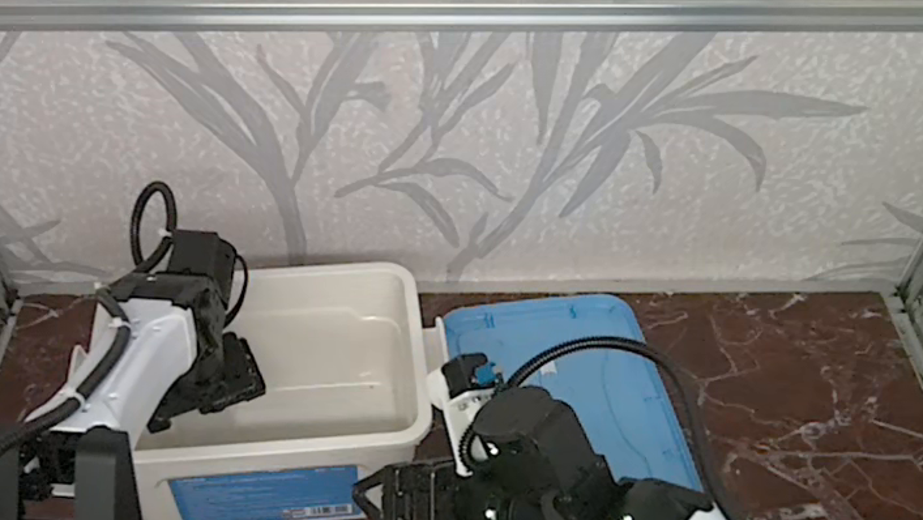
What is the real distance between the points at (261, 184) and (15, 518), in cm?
65.3
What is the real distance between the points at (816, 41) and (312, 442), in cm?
68.5
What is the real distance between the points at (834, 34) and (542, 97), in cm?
31.2
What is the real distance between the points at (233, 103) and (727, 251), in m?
0.649
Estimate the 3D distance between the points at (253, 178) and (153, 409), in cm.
51.7
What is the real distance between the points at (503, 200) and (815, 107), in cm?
36.7
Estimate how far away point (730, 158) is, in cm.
114.3
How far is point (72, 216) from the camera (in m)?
1.189
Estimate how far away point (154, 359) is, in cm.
70.3
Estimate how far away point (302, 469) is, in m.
0.925
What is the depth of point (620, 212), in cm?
120.3
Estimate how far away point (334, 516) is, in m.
1.002
